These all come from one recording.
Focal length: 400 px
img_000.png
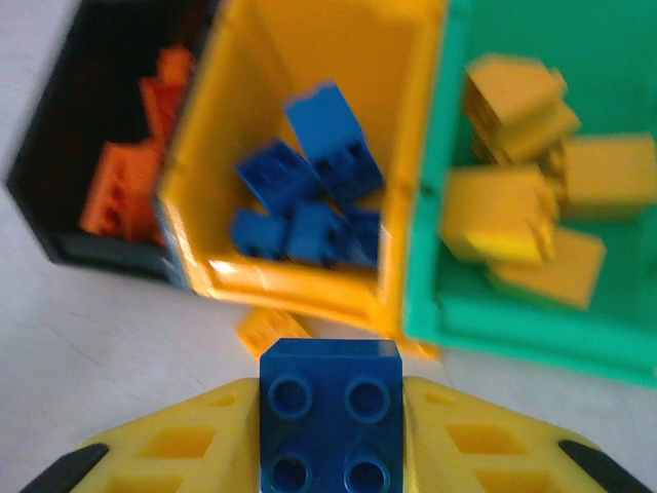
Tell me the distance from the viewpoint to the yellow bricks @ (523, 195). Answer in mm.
Depth: 166 millimeters.
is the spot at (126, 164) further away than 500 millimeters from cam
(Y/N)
N
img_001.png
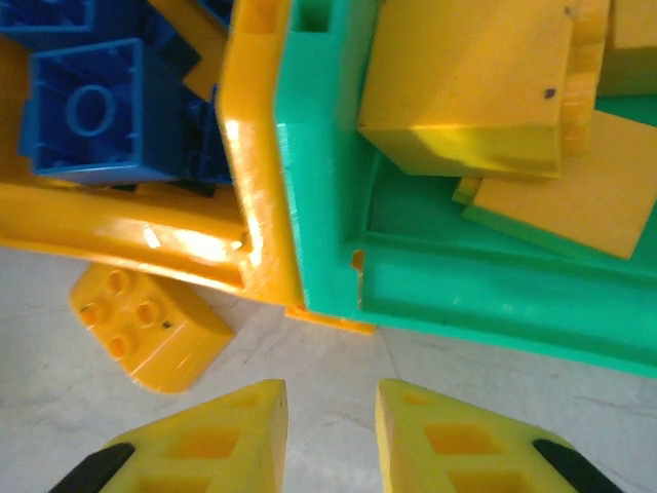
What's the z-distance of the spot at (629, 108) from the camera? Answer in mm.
122 millimeters or so.
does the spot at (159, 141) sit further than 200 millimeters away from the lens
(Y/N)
N
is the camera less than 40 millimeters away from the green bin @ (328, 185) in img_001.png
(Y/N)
N
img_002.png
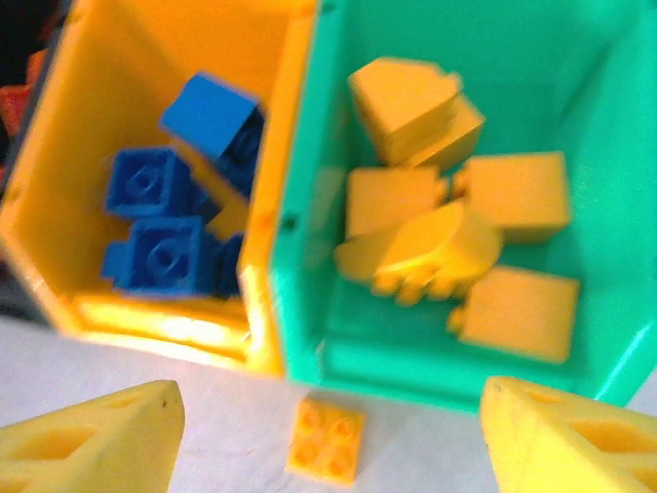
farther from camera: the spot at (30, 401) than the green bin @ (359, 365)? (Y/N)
Y
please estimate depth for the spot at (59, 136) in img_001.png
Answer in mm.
About 109 millimeters.
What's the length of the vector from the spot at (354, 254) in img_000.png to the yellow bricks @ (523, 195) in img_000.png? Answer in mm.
About 89 millimeters, straight-line.
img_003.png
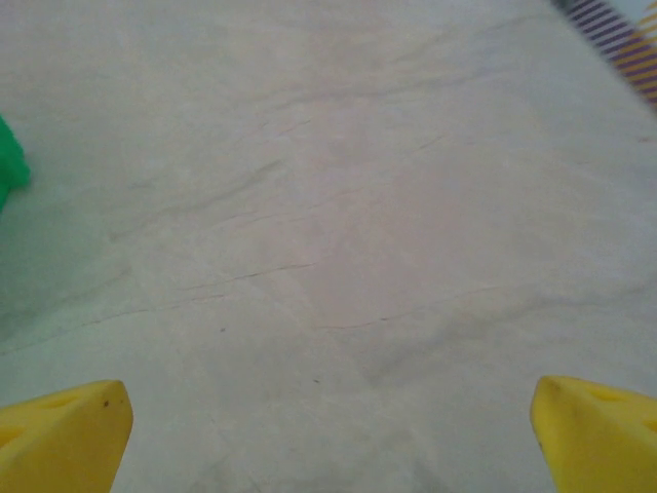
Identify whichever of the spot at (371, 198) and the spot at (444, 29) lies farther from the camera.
The spot at (444, 29) is further.
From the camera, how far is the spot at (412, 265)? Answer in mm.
The spot at (412, 265) sits about 188 millimeters away.
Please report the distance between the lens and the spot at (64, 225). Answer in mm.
The depth is 197 millimeters.
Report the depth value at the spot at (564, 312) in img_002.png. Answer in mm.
Roughly 155 millimeters from the viewpoint.
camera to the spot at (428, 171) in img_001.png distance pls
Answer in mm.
Estimated at 104 millimeters.
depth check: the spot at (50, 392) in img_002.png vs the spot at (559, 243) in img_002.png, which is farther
The spot at (50, 392) in img_002.png is more distant.
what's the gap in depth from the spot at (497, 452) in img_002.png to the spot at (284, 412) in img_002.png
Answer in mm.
Close to 117 millimeters.
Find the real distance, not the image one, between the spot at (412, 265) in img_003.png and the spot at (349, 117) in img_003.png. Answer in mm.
Approximately 110 millimeters.
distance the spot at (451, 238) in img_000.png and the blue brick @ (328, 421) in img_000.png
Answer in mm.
They're about 117 millimeters apart.
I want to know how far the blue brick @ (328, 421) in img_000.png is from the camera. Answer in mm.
83 millimeters, roughly.
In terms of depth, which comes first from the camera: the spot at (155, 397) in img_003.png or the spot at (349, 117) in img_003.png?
The spot at (155, 397) in img_003.png is closer.
